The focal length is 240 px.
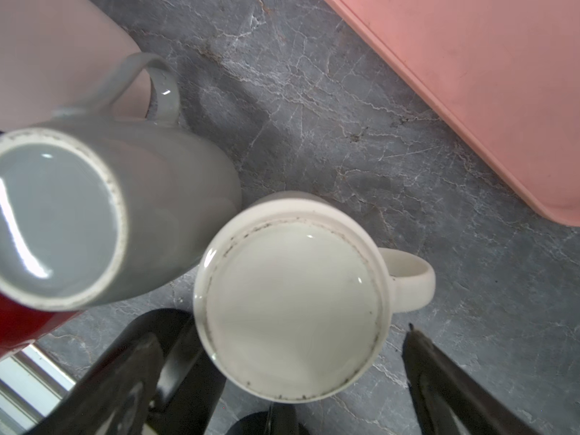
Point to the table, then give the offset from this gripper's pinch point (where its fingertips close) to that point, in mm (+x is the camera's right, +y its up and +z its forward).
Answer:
(338, 112), offset (37, 113, 69)

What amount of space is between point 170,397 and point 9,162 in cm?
11.6

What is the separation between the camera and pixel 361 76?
16.1cm

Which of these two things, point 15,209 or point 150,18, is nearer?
point 15,209

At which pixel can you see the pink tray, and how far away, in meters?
(488, 94), 0.161 meters

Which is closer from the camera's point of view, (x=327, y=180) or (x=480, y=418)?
(x=480, y=418)

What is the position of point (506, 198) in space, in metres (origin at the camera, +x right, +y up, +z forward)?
(0.147, 0.012, 0.173)

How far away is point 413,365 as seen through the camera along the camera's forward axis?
0.096 meters

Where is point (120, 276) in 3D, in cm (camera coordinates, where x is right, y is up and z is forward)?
(-5.3, -1.7, 7.5)

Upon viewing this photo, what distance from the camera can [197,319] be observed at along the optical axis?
0.099 metres

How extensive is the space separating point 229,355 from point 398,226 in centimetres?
13.4

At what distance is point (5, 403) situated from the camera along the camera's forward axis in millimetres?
189

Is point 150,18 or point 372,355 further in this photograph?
point 150,18

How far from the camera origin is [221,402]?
193 millimetres

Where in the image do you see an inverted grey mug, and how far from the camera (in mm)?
[44, 215], 73 mm

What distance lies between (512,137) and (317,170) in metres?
0.128

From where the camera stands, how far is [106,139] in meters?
0.074

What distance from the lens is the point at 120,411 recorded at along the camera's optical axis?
72 millimetres

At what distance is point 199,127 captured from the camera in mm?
165

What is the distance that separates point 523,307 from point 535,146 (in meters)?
0.105
